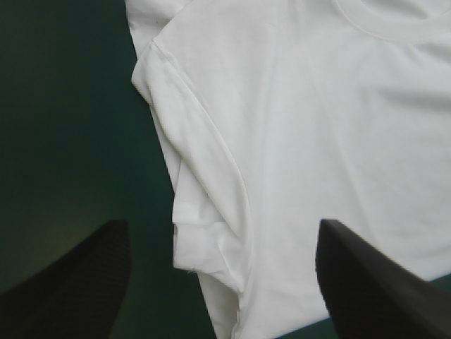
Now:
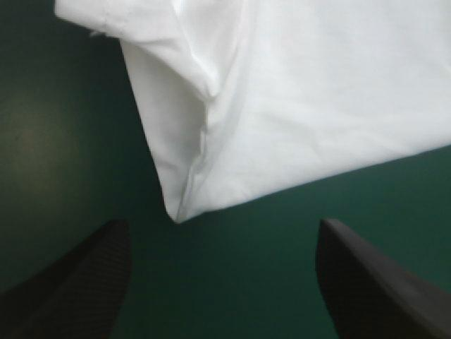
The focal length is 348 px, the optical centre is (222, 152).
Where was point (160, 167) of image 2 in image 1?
[215, 324]
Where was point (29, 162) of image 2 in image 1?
[148, 327]
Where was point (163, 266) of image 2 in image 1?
out of view
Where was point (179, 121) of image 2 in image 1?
[224, 299]
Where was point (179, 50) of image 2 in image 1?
[224, 274]
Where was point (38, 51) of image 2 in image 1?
[155, 268]
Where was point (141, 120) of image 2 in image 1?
[204, 299]
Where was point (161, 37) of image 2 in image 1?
[217, 270]
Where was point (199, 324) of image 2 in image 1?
out of view
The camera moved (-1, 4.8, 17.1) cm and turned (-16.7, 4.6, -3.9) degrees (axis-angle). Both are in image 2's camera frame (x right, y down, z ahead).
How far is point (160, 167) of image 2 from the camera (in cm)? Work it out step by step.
In image 1: (215, 324)
Lens distortion: small
Without the rotation = (215, 324) rotated by (16.7, -4.6, 3.9) degrees = (181, 210)
Disparity in y = 210 − 167 = 43 px
Pixels from centre = 210 − 152 = 58 px
Depth = (focal length × move down − pixels from centre × move ahead) / disparity = (348 × 4.8 − 58 × 17.1) / 43 = (1670.4 − 991.8) / 43 = 678.6 / 43 = 15.8 cm
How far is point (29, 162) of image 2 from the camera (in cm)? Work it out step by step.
In image 1: (148, 327)
Lens distortion: small
Without the rotation = (148, 327) rotated by (16.7, -4.6, 3.9) degrees = (119, 210)
Disparity in x = 119 − 29 = 90 px
Pixels from centre = 119 − 222 = -103 px
Depth = (focal length × move right − pixels from centre × move ahead) / disparity = (348 × (-1) − (-103) × 17.1) / 90 = (-348 − (-1761.3)) / 90 = 1413.3 / 90 = 15.7 cm
